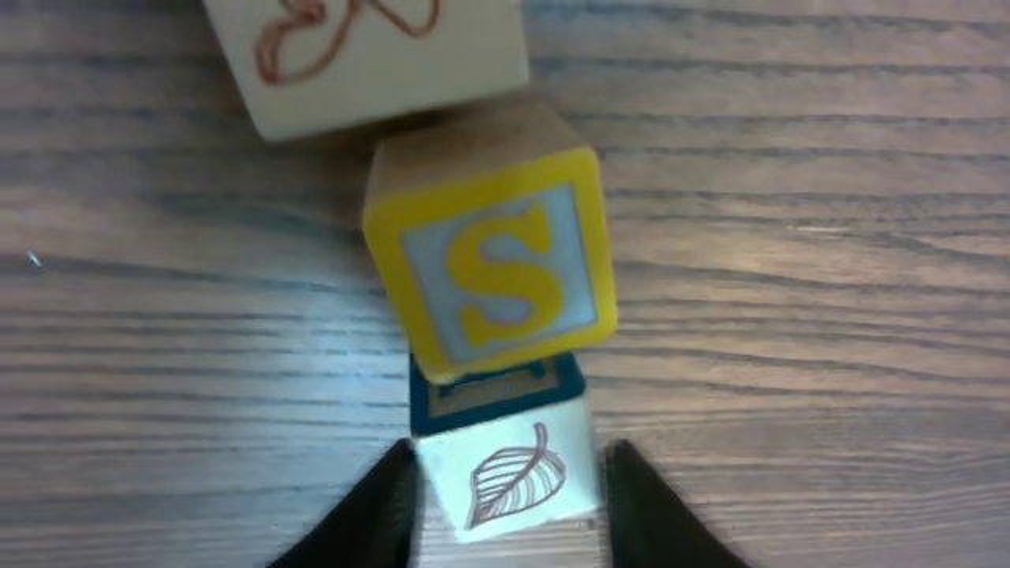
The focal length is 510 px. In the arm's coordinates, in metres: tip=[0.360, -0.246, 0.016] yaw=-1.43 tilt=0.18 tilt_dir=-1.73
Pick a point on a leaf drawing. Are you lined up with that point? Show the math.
Leaf drawing: at (508, 475)
Going straight down, the gripper lands at: (501, 466)
Error right in the picture ≈ 0.001 m
Error up in the picture ≈ 0.004 m
Picture right, in the arm's axes = (cos(yaw), sin(yaw)) = (cos(-1.43), sin(-1.43)) = (0.140, -0.990)
Picture up, in the arm's axes = (-sin(yaw), cos(yaw)) = (0.990, 0.140)
Move = error right × picture right + error up × picture up = 0.001 × (0.140, -0.990) + 0.004 × (0.990, 0.140) = (0.004, 0.000) m
Goal = tip + move = (0.360, -0.246) + (0.004, 0.000) = (0.364, -0.246) m
Distance to move = √(0.004² + 0.000²) = 0.004 m
Lined up (within 0.02 m)? 0.004 < 0.02, so yes
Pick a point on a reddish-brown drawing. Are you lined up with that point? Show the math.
Reddish-brown drawing: at (267, 57)
Going straight down, the gripper lands at: (501, 466)
Error right in the picture ≈ -0.024 m
Error up in the picture ≈ 0.071 m
Picture right, in the arm's axes = (cos(yaw), sin(yaw)) = (cos(-1.43), sin(-1.43)) = (0.140, -0.990)
Picture up, in the arm's axes = (-sin(yaw), cos(yaw)) = (0.990, 0.140)
Move = error right × picture right + error up × picture up = -0.024 × (0.140, -0.990) + 0.071 × (0.990, 0.140) = (0.067, 0.034) m
Goal = tip + move = (0.360, -0.246) + (0.067, 0.034) = (0.427, -0.212) m
Distance to move = √(0.067² + 0.034²) = 0.075 m
Lined up (within 0.02 m)? 0.075 ≥ 0.02, so no
